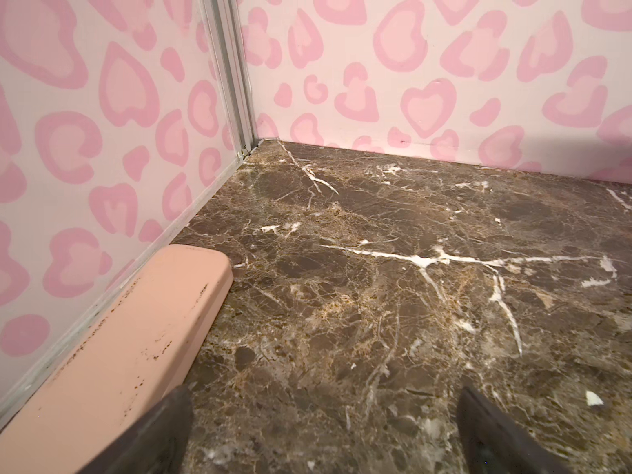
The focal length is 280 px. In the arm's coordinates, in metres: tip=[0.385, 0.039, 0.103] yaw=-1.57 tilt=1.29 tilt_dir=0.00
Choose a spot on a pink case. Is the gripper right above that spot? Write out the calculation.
Pink case: pixel (109, 360)
Spot straight below the gripper: (320, 468)
Gap right in the image ≈ -0.133 m
Gap up in the image ≈ 0.048 m
Image right, in the arm's axes = (cos(yaw), sin(yaw)) = (cos(-1.57), sin(-1.57)) = (0.001, -1.000)
Image up, in the arm's axes = (-sin(yaw), cos(yaw)) = (1.000, 0.001)
Move = gap right × image right + gap up × image up = -0.133 × (0.001, -1.000) + 0.048 × (1.000, 0.001) = (0.048, 0.133) m
Goal = tip + move = (0.385, 0.039) + (0.048, 0.133) = (0.433, 0.172) m
Length of the move = √(0.048² + 0.133²) = 0.141 m
Lined up (within 0.02 m)? 0.141 ≥ 0.02, so no
